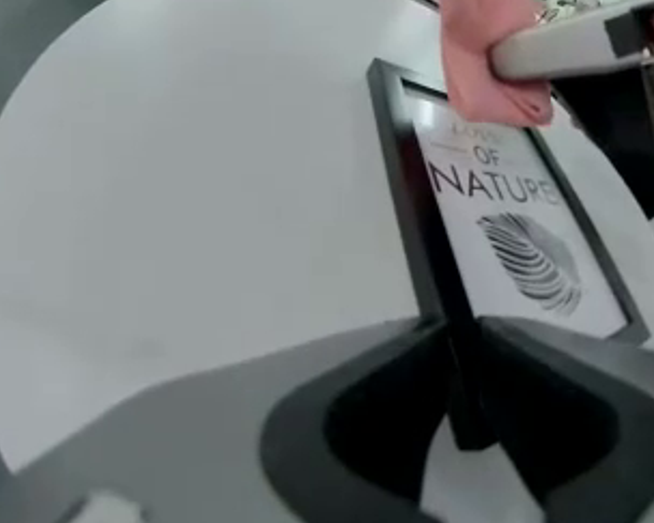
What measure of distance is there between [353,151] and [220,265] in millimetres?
84

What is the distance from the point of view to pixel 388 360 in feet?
0.29

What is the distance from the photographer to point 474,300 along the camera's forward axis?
0.437 ft

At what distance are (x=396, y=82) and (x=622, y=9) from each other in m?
0.14

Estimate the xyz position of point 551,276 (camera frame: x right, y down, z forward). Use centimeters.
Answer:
(11.8, 1.5, 15.2)

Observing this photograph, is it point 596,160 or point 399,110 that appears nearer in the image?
point 399,110

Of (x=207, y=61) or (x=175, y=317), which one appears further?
(x=207, y=61)

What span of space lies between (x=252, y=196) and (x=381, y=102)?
3.68 inches

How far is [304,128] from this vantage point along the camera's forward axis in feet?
0.51

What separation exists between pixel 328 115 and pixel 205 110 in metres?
0.06

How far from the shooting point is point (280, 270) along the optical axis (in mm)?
127

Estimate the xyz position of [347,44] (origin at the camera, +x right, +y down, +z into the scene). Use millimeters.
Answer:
(5, -150, 199)

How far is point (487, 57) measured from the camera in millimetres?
129

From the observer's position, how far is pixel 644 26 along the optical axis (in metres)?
0.07

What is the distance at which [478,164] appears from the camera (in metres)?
0.17

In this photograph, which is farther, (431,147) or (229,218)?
(431,147)

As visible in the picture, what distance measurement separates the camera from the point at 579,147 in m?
0.27

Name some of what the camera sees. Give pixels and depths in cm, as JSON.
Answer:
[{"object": "cloth", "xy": [491, 39], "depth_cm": 12.3}]
